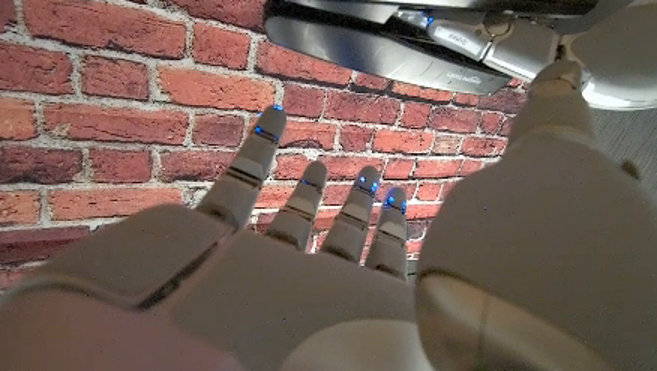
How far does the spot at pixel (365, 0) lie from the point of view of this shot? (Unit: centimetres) 13.2
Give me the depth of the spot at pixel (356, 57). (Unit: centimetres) 16.2
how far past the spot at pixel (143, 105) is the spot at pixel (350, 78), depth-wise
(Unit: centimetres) 10.7
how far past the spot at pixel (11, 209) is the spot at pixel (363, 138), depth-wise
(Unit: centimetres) 18.6
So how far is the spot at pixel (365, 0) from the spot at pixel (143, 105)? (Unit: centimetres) 52.6
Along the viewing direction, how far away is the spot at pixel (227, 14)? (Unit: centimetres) 53.3
